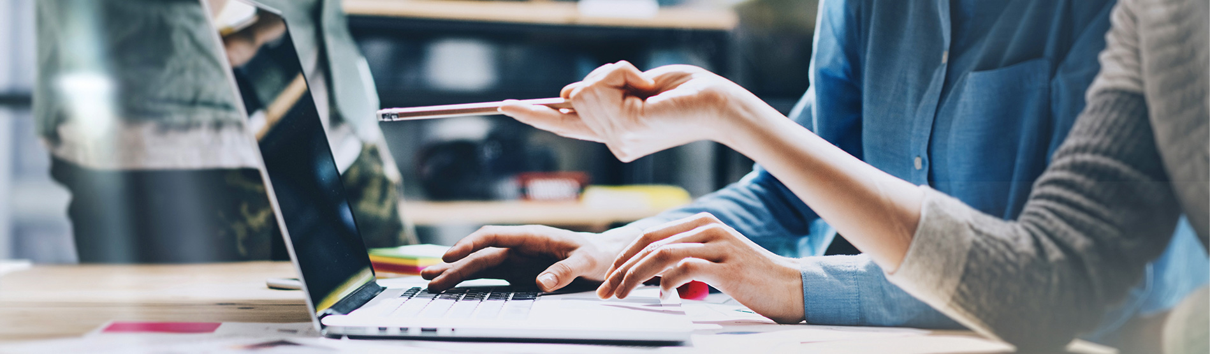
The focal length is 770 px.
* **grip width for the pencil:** 0.8 cm
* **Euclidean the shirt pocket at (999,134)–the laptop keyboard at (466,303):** 42.2 cm
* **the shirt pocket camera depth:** 58.1 cm
